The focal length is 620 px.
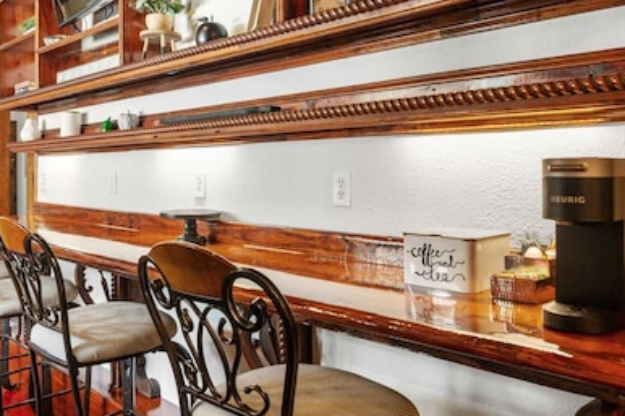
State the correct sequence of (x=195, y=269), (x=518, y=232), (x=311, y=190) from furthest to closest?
(x=311, y=190)
(x=518, y=232)
(x=195, y=269)

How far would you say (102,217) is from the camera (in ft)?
10.4

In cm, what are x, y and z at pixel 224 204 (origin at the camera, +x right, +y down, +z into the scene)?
(-36, -1, 247)

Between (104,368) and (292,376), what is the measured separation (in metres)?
1.85

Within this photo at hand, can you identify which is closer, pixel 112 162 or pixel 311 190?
pixel 311 190

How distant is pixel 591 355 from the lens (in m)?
1.04

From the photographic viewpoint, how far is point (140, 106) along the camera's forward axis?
9.54 ft

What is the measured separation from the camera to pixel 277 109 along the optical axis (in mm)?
2054

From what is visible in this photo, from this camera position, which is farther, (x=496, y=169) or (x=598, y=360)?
(x=496, y=169)

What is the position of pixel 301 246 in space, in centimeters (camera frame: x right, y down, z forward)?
(-4, 13, 215)

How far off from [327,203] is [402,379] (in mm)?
590

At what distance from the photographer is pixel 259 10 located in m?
2.05

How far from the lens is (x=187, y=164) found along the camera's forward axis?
2.66m

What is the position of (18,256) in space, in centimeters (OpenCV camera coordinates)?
(-102, 17, 205)

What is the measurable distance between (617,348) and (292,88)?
1406 millimetres

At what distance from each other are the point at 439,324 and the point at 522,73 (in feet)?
2.36

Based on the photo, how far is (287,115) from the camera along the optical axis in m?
1.90

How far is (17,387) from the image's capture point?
3249 mm

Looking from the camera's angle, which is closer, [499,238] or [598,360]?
[598,360]

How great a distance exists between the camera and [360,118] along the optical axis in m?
1.69

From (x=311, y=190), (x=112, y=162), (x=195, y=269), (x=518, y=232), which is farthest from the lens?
(x=112, y=162)

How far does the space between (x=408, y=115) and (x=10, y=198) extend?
375 cm

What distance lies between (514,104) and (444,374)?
2.51 feet
